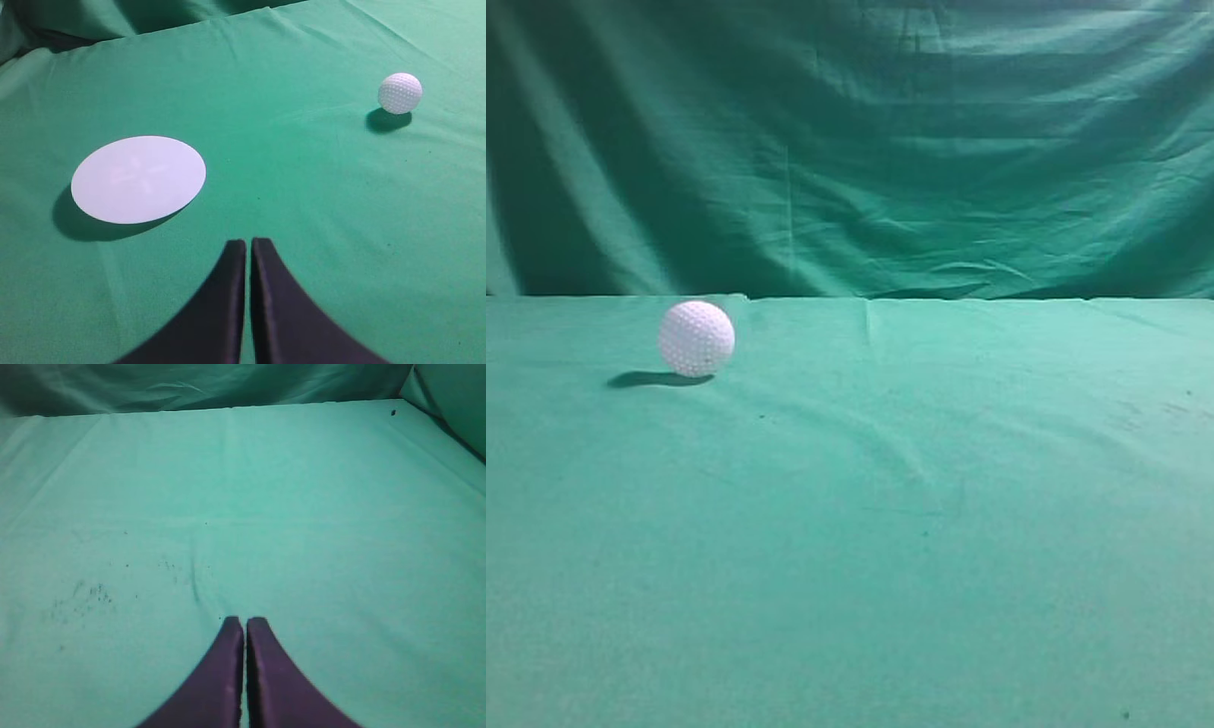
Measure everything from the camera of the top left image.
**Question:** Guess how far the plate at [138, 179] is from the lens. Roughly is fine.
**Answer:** 34 centimetres.

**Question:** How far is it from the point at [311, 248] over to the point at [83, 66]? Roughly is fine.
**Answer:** 48 centimetres.

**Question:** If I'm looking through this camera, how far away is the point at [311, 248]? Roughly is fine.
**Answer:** 27 centimetres.

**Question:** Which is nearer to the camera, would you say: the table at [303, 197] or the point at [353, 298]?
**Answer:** The point at [353, 298].

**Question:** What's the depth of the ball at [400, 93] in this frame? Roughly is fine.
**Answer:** 36 centimetres.

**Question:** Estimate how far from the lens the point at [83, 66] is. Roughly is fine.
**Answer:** 58 centimetres.

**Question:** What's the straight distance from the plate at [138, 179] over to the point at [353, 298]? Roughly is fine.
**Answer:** 21 centimetres.

